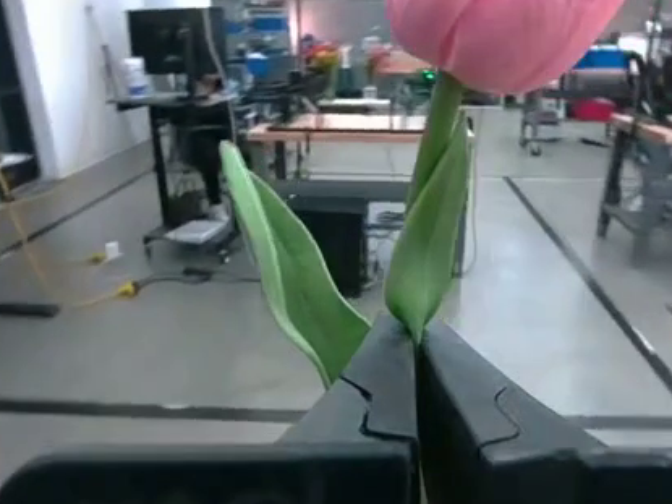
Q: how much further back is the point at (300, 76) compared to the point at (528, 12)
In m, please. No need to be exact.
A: 3.2 m
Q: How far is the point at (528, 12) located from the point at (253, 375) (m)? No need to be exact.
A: 2.3 m
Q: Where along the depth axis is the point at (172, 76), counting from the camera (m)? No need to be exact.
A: 3.1 m
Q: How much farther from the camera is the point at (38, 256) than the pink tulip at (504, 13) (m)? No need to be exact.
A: 3.4 m
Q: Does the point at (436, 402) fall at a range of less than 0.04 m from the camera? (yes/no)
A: no
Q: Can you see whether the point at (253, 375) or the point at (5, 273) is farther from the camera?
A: the point at (5, 273)
